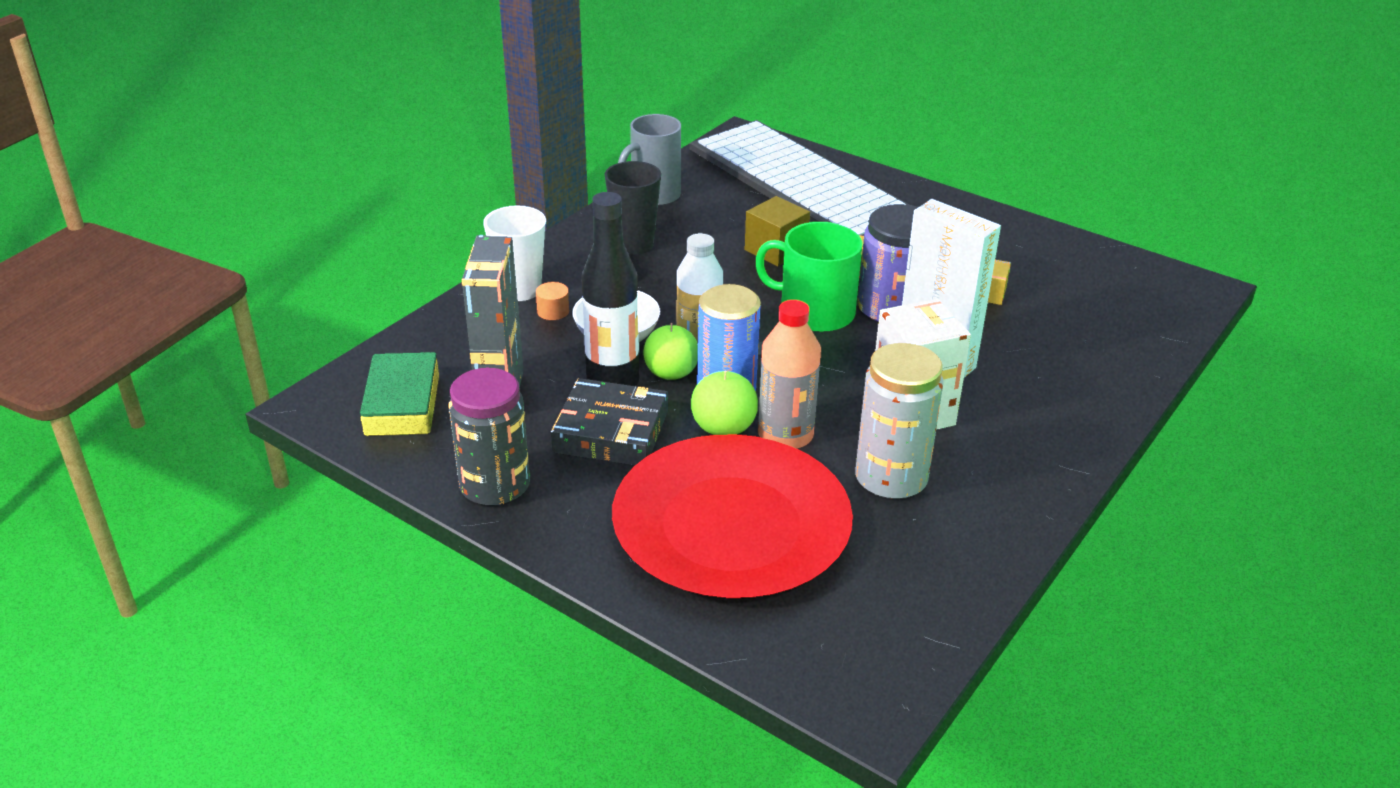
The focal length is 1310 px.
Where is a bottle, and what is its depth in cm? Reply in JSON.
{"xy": [610, 299], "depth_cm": 139.3}
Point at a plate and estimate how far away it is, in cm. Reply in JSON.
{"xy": [732, 516], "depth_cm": 130.7}
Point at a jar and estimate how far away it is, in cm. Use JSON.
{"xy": [489, 436], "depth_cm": 126.0}
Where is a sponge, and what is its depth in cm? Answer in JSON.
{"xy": [400, 394], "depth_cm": 141.2}
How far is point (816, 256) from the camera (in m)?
1.61
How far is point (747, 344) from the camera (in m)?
1.41
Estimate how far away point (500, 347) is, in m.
1.38
